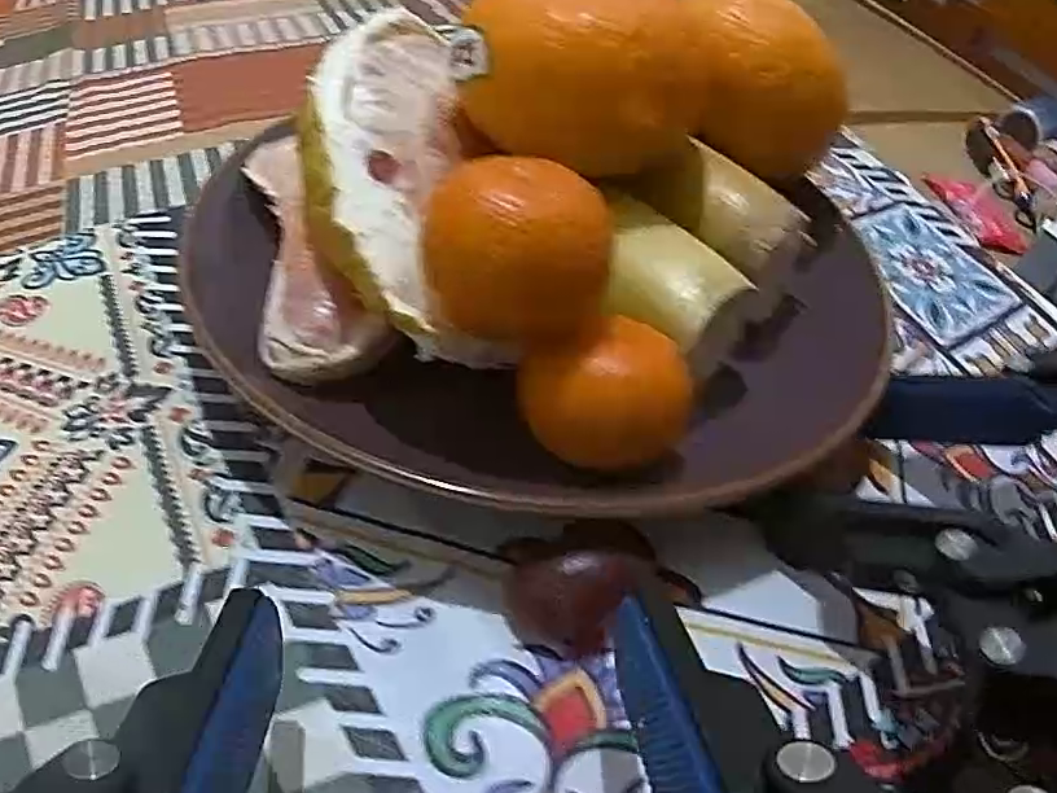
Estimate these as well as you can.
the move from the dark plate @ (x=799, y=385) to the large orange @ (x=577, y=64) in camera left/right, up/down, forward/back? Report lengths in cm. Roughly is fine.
left 6 cm; up 7 cm; back 2 cm

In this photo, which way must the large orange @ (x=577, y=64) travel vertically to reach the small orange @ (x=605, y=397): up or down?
down

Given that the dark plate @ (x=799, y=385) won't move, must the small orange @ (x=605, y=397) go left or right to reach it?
right

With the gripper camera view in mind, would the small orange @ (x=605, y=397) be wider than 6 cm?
no

